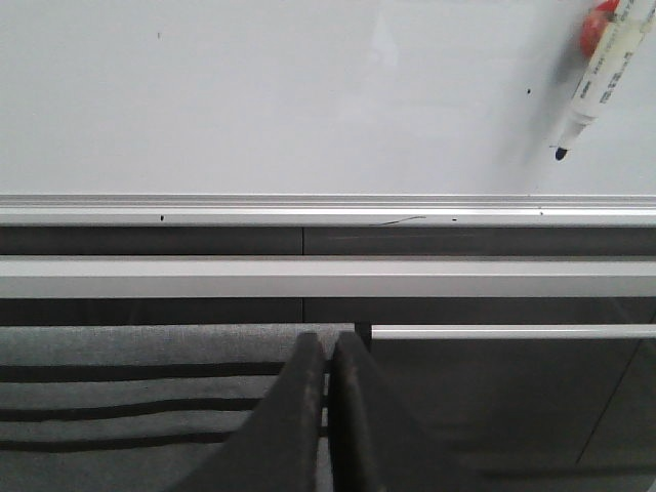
| the point at 570,291 depth | 0.33 m. |
| camera range gap the point at 150,393 over the point at 58,105 | 0.12 m. |
| the point at 68,134 depth value | 0.26 m. |
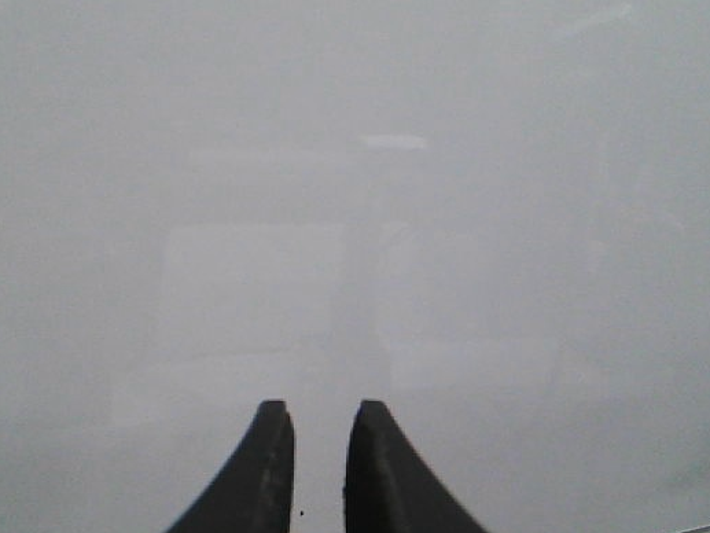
| the point at 44,199 depth | 0.21 m. |
| the point at 642,164 depth value | 0.29 m. |
